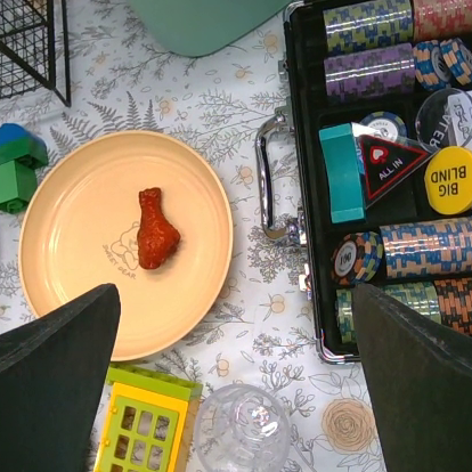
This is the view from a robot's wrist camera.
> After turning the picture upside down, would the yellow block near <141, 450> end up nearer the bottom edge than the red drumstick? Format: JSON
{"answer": "no"}
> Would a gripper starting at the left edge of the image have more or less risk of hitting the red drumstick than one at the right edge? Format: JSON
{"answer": "more"}
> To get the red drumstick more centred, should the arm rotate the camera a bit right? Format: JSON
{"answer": "no"}
